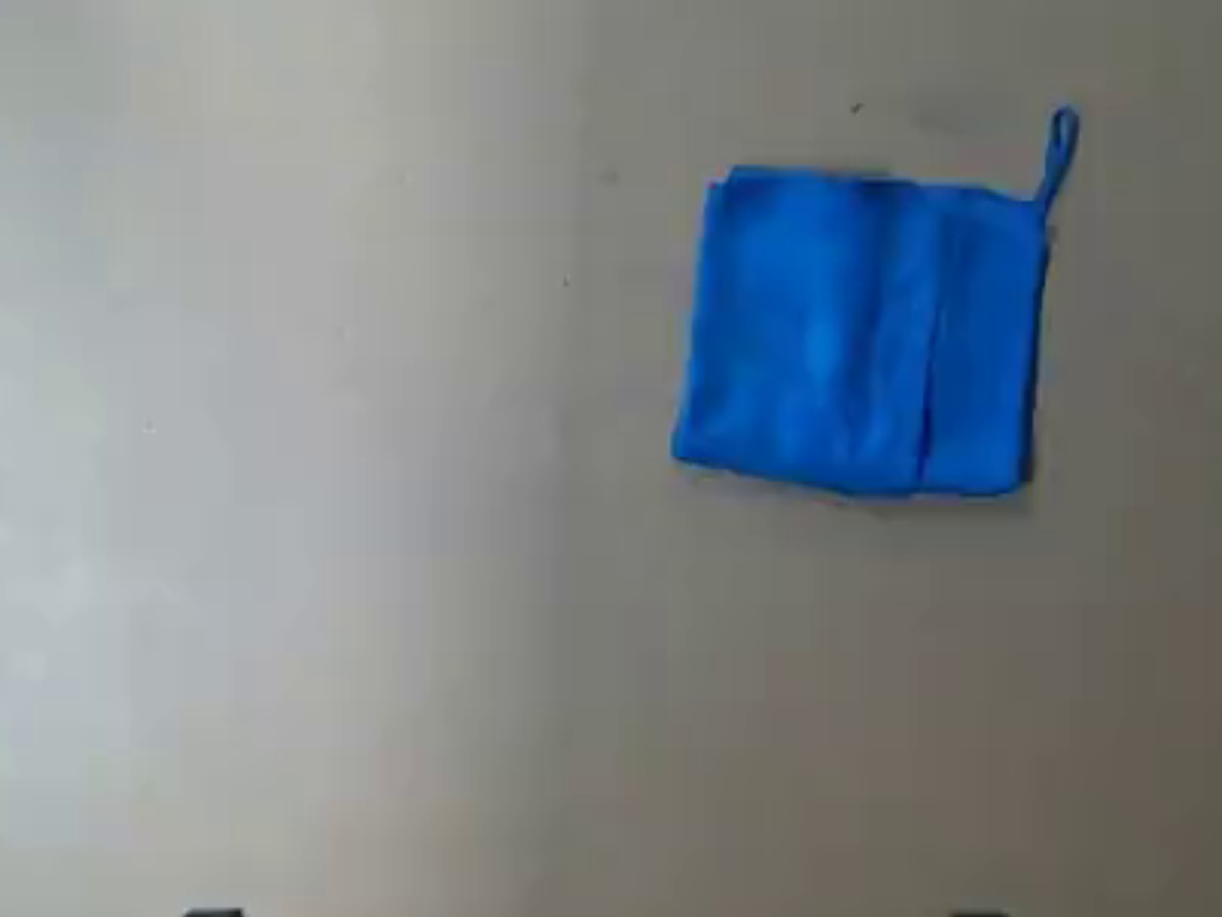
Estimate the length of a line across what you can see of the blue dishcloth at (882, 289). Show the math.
Real span: about 16.7 cm
Edge pixels: (698, 264), (1036, 310)
Span in pixels = sqrt((1036 - 698)^2 + (310 - 264)^2) = 341 px
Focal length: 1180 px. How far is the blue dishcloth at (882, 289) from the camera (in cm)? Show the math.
Distance = focal length * real span / span in pixels = 1180 * 16.7 / 341 = 57.8 cm
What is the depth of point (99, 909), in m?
0.636
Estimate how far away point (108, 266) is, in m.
0.589
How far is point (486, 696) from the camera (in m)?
0.613
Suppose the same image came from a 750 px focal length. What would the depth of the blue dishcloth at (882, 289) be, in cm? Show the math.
Distance = focal length * real span / span in pixels = 750 * 16.7 / 341 = 36.7 cm
